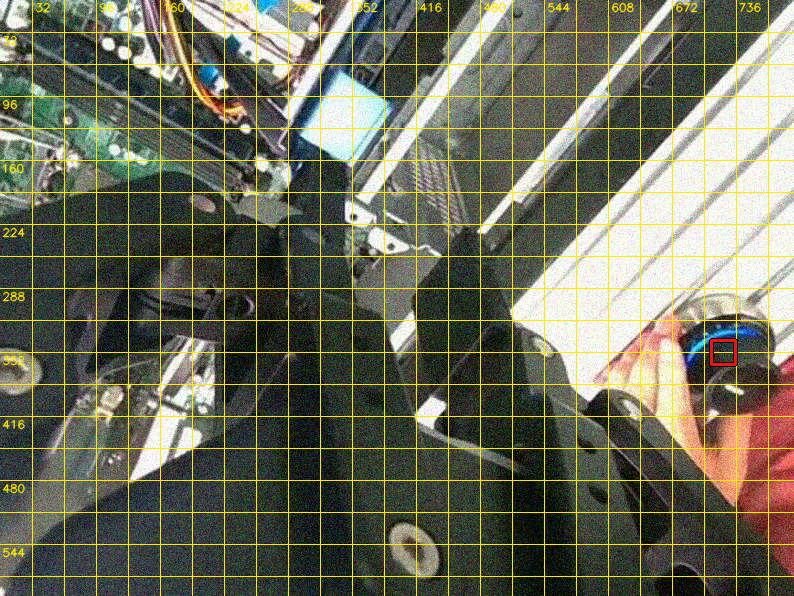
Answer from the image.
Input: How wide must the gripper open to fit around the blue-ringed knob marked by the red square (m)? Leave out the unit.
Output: 0.059
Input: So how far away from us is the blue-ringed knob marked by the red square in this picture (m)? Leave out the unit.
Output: 0.410
